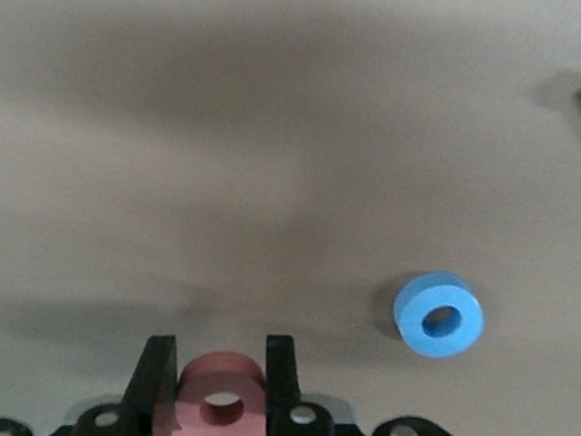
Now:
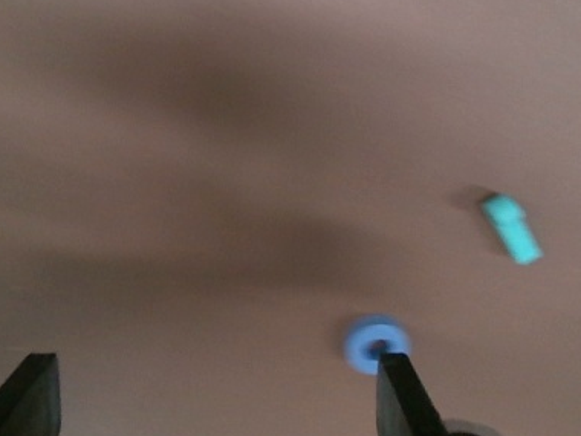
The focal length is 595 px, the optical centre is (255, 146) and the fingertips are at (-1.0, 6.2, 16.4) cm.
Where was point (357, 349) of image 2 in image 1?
[416, 323]
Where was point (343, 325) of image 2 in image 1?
[390, 289]
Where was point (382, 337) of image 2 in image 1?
[446, 302]
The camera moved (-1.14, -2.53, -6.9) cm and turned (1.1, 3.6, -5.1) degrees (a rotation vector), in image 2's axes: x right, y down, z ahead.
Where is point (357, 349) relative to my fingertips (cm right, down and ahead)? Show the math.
Match in image 1: (416, 323)
Lens distortion: small
Without the rotation = (416, 323) rotated by (-1.1, -3.6, 5.1) degrees = (361, 345)
Shift in x = 361 - 357 = 4 px, too small to triangulate
Estimated depth ≈ 24.2 cm
Right of the camera = (x - centre x) · depth / focal length = (357 - 255) · 24.2 / 595 = 4.1 cm
Down from the camera = (y - centre y) · depth / focal length = (349 - 146) · 24.2 / 595 = 8.3 cm
From the fingertips = (right, down, depth) - fingertips = (4.1, 8.3, 24.2) - (-1.0, 6.2, 16.4) = (5.1, 2.1, 7.8) cm
Would closing now pinch that exact spot? no
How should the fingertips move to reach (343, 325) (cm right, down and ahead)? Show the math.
Match in image 1: (390, 289)
Lens distortion: small
Without the rotation = (390, 289) rotated by (-1.1, -3.6, 5.1) degrees = (338, 309)
Shift in y = 309 - 325 = -16 px
Pixels from centre = 309 - 146 = 163 px
Depth = (focal length · move down - pixels from centre · move ahead) / shift = (595 · (-2.53) - 163 · (-6.9)) / (-16) = (-1505.35 - (-1124.7)) / (-16) = -380.65 / (-16) = 23.8 cm
Right of the camera = (x - centre x) · depth / focal length = (343 - 255) · 23.8 / 595 = 3.5 cm
Down from the camera = (y - centre y) · depth / focal length = (325 - 146) · 23.8 / 595 = 7.2 cm
From the fingertips = (right, down, depth) - fingertips = (3.5, 7.2, 23.8) - (-1.0, 6.2, 16.4) = (4.5, 1.0, 7.4) cm
Would closing now pinch that exact spot? no
